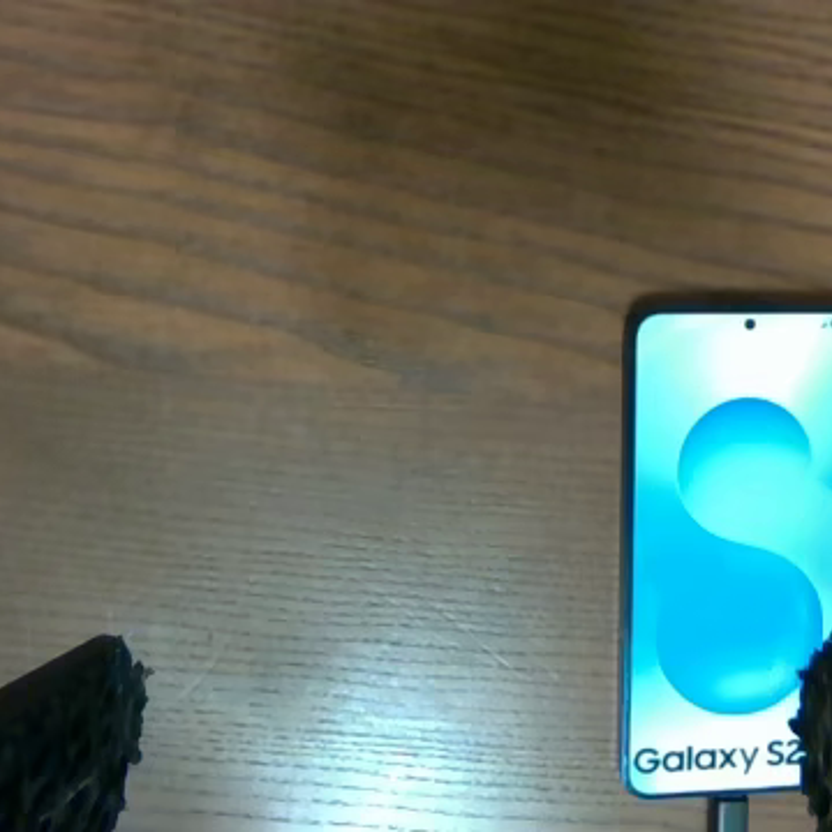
1. Left of the end effector or right of it, where's the phone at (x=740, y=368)? Use a full sentence.
To reach the phone, the hand has to go right.
2. how far ahead of the gripper tips is the phone along its axis
Use a full sentence.
The phone lies ahead of the gripper tips, along the gripper axis, by 14.2cm.
